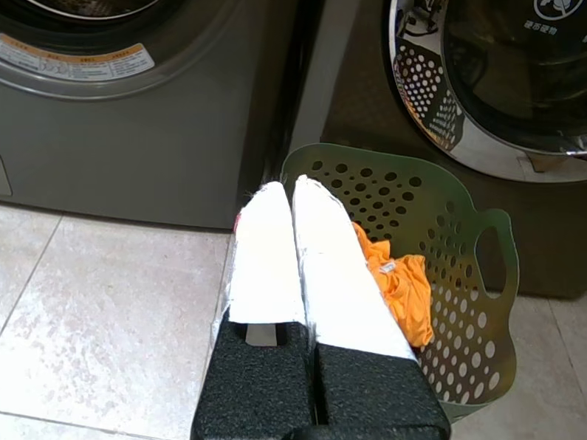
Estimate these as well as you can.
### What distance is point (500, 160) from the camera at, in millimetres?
745 millimetres.

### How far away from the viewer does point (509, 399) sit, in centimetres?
86.6 centimetres.

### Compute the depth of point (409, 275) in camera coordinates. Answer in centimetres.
76.0 centimetres.

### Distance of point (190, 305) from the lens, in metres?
0.846 metres.

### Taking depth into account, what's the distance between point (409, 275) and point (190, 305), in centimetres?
38.0 centimetres.

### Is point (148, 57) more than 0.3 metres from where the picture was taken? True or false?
True.

